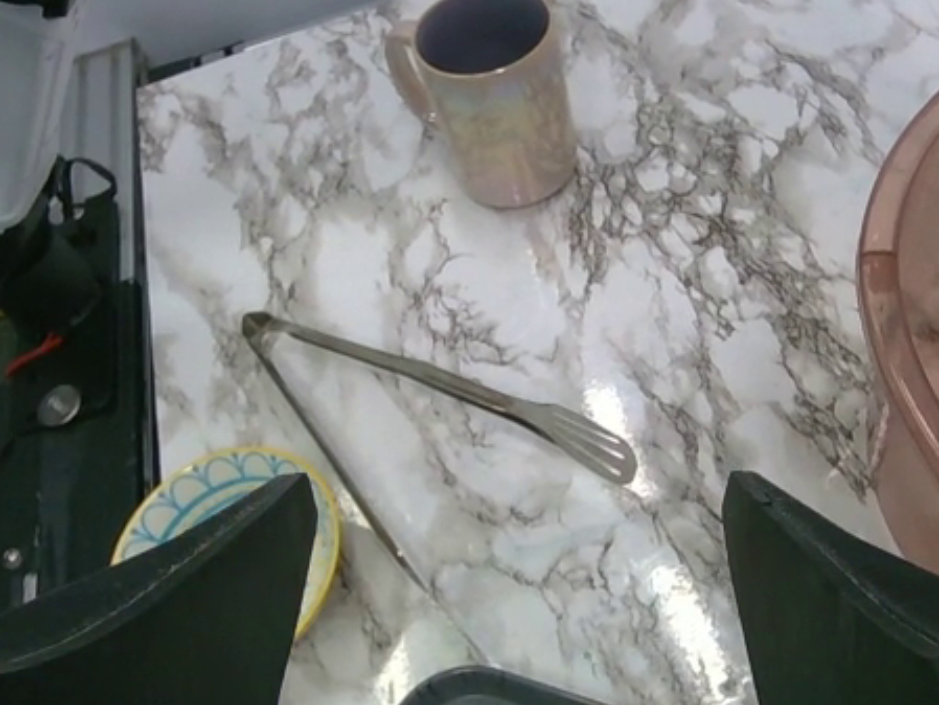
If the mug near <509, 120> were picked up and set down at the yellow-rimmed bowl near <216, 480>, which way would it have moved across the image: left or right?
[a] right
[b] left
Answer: b
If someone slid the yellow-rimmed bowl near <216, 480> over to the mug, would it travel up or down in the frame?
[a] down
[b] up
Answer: b
